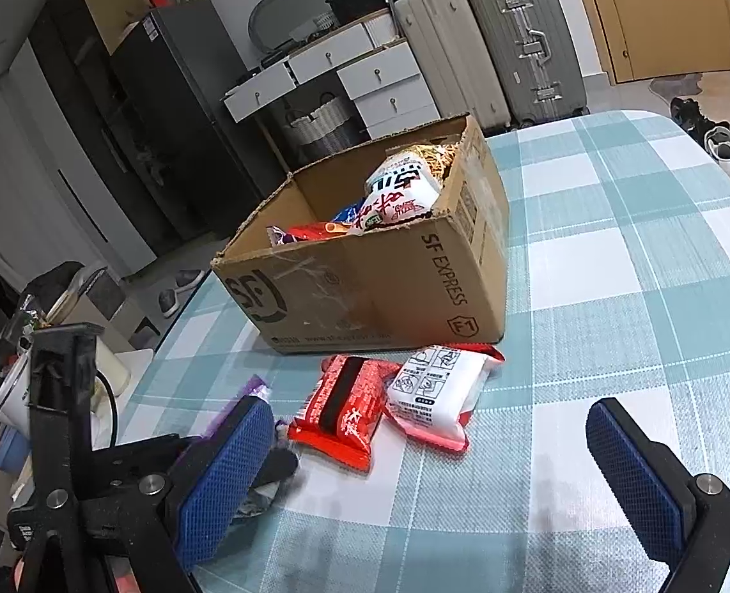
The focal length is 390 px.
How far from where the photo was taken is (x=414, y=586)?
167mm

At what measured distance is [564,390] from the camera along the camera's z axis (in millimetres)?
210

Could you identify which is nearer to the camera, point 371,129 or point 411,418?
point 411,418

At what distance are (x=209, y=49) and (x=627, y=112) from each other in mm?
2397

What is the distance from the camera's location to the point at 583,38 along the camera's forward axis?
1.70 meters

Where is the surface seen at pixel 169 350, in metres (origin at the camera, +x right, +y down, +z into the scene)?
(-0.298, 0.079, 0.536)

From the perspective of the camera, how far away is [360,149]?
374mm

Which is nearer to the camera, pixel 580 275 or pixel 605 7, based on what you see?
pixel 580 275

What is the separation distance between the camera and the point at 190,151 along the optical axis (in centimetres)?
223.0

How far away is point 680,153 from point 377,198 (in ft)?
1.17

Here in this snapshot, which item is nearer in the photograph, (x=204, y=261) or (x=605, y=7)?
(x=605, y=7)

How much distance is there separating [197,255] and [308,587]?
2.79m

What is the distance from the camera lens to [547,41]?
4.538ft

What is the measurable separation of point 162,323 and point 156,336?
0.10 metres

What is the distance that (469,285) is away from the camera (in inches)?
9.06

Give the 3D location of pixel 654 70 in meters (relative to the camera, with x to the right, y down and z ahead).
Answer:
(1.798, -1.502, 1.705)

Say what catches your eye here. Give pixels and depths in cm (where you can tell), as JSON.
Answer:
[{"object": "purple bag", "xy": [258, 382]}, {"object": "table", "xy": [636, 300], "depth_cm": 22.4}, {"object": "box", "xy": [387, 287], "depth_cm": 25.3}, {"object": "red packet", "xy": [345, 412], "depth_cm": 24.5}]

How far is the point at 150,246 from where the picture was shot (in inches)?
121.64
